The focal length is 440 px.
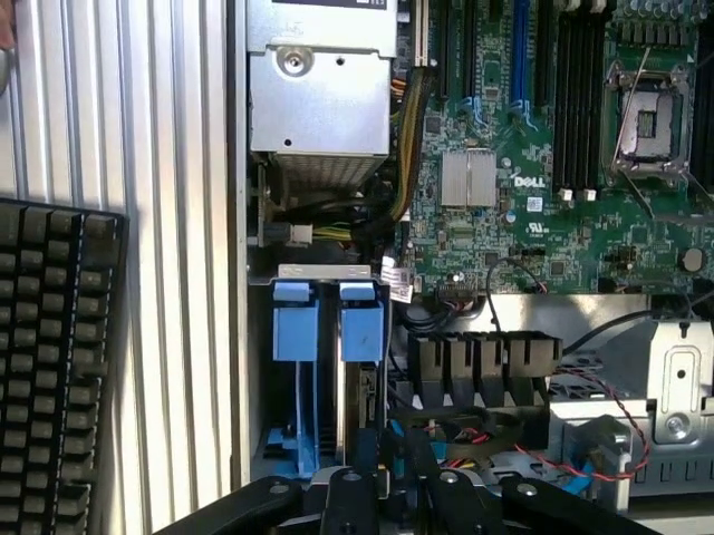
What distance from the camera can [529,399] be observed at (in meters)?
0.29

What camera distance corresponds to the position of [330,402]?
0.26 meters

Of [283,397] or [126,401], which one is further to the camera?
[126,401]

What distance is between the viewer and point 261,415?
0.813 feet

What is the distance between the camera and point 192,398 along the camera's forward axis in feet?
1.19

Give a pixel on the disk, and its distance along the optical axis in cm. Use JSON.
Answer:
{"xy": [363, 408], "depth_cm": 22.1}

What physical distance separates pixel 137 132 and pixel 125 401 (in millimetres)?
217

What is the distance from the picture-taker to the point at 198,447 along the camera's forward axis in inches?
14.52

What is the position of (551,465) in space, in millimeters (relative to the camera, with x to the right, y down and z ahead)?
(127, 125, 283)

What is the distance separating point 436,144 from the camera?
344 millimetres

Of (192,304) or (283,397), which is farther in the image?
(192,304)

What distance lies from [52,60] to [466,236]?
34.5cm

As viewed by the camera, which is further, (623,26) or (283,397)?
(623,26)

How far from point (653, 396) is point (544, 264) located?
12.2cm

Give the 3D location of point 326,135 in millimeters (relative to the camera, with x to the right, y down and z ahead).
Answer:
(-13, -61, 194)

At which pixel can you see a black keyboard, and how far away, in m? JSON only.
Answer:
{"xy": [51, 369], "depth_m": 0.317}

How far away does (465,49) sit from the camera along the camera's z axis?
13.29 inches

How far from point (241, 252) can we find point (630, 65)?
36.0cm

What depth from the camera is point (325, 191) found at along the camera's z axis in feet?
1.09
